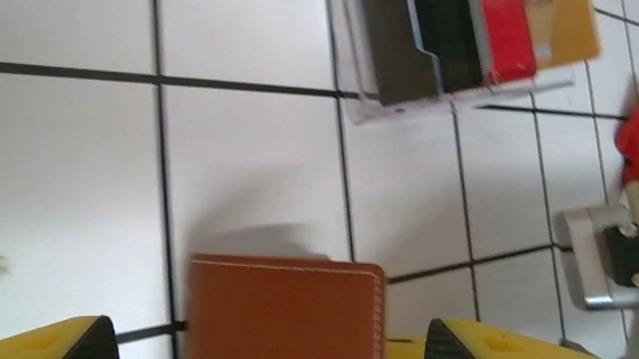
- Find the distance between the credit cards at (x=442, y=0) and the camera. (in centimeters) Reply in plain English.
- The credit cards at (x=442, y=0) lies at roughly 25.2cm from the camera.
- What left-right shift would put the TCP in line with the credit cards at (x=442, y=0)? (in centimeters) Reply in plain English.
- With respect to the gripper tips, the lateral displacement of the credit cards at (x=442, y=0) is 8.5cm right.
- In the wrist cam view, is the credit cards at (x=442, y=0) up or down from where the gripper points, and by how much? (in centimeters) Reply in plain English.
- To line the gripper up with the credit cards at (x=442, y=0) in its own frame, it must move 2.7cm up.
